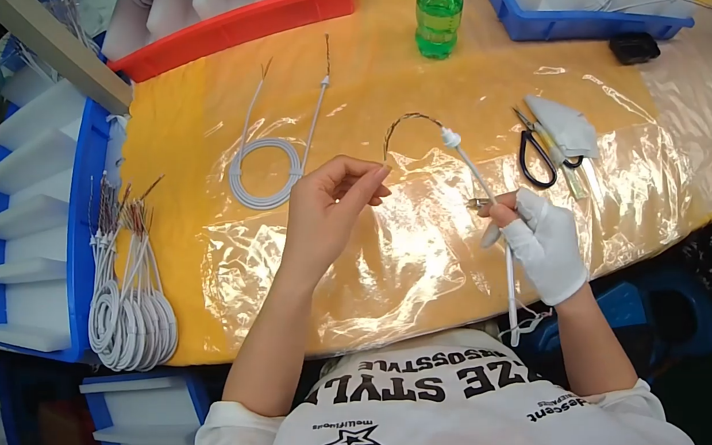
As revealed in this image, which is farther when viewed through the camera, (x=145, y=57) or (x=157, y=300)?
(x=145, y=57)

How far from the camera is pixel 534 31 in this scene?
419mm

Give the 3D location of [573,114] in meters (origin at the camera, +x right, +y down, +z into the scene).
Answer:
(0.299, -0.143, 0.406)

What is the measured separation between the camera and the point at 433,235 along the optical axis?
16.02 inches

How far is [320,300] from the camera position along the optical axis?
1.353ft

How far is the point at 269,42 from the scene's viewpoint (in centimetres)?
48.6

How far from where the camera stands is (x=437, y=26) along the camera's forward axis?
0.398m

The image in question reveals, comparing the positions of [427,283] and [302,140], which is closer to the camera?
[427,283]

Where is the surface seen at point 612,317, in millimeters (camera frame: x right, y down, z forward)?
(536, 215, 588)

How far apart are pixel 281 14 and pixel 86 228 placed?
0.432m

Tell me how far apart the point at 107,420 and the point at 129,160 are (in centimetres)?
68.4

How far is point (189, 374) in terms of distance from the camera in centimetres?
58.4

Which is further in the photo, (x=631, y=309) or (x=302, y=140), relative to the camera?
(x=631, y=309)

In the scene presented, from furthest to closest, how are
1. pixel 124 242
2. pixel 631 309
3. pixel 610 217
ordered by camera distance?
1. pixel 631 309
2. pixel 124 242
3. pixel 610 217

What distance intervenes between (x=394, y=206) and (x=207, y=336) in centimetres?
28.6

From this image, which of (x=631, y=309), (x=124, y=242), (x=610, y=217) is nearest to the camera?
(x=610, y=217)

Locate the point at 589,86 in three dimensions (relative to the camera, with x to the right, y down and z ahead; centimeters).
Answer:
(35.7, -19.9, 42.6)

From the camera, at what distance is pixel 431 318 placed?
38.7 cm

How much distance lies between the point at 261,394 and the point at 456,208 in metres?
0.296

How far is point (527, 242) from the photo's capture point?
26.8 cm

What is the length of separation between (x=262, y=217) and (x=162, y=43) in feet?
1.056

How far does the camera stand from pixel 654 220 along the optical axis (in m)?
0.369

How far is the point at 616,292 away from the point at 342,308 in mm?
585
